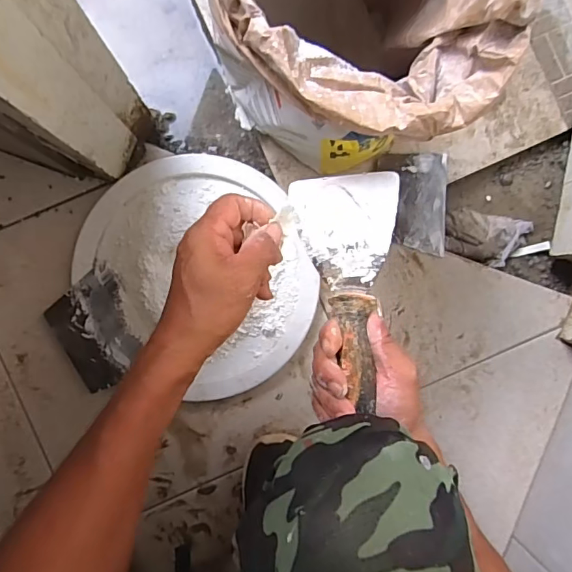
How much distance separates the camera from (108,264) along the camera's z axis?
61.0 cm

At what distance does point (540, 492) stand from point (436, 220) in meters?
0.38

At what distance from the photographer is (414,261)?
2.110 ft

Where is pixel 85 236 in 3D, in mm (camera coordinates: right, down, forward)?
(-252, -62, 612)

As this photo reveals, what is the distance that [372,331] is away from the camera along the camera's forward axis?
1.270ft

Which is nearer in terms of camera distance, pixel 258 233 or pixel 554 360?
pixel 258 233

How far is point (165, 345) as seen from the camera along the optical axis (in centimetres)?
33.6

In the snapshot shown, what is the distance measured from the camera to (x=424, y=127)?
0.33 meters

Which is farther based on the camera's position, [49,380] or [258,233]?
[49,380]

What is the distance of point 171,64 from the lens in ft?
2.32

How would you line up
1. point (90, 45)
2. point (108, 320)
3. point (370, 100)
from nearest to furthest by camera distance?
point (370, 100)
point (90, 45)
point (108, 320)

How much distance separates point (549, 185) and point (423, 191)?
204mm

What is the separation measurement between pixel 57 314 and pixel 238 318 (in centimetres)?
36.0

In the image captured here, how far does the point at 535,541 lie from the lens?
61.1 cm

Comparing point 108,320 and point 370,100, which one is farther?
point 108,320

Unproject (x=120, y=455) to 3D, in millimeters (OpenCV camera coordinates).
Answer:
(-110, 113, 323)

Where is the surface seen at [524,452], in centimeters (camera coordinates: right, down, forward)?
(32.1, 22.4, 65.3)

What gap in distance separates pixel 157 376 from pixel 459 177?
20.85 inches

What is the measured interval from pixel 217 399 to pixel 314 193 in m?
0.33

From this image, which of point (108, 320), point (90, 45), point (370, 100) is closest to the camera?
point (370, 100)

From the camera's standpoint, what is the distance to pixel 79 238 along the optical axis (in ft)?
2.00

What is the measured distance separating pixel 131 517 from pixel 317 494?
6.30 inches

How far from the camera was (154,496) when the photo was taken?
2.087ft
